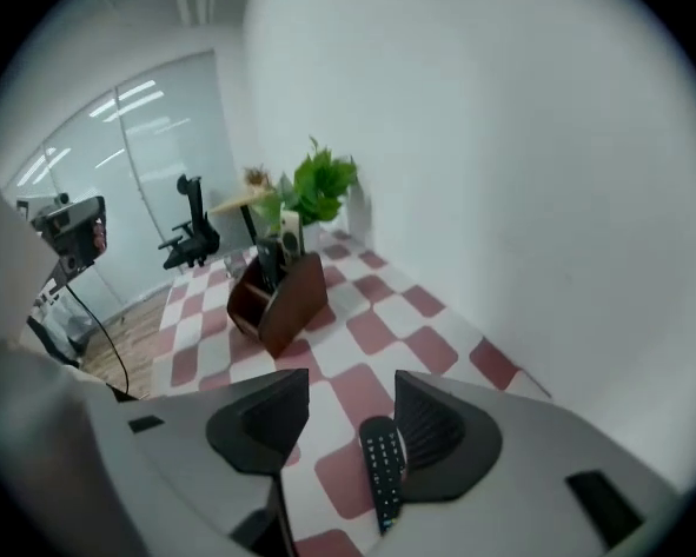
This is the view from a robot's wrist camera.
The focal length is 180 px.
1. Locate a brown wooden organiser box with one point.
(282, 298)
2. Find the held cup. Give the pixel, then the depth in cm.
I'd need a view that shows the held cup, and this one doesn't.
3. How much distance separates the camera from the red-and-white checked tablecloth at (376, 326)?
Around 31.6 cm
